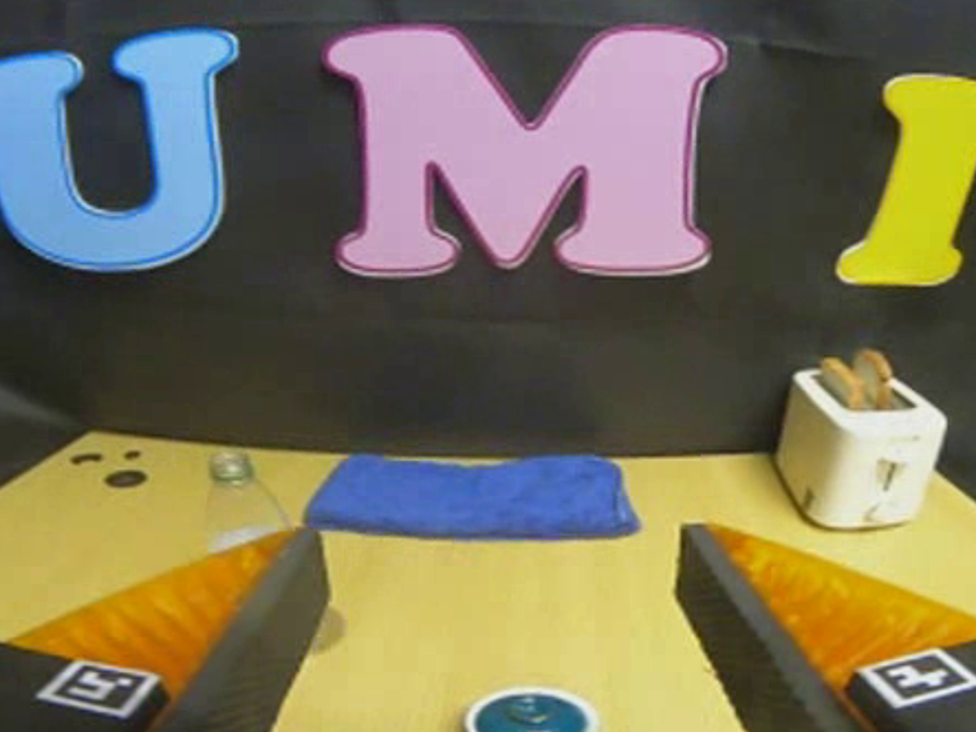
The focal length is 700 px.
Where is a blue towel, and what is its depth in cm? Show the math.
Location: (543, 501)
Opposite edges: (313, 498), (626, 498)
Apparent span = 626 - 313 = 313 px
Actual span ≈ 37.7 cm
Distance from the camera = focal length · actual span / apparent span = 700 · 37.7 / 313 = 84.3 cm
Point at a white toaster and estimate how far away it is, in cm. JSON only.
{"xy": [855, 457], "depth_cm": 65.0}
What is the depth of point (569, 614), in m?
0.601
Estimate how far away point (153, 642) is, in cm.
9.2
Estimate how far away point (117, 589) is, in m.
0.586
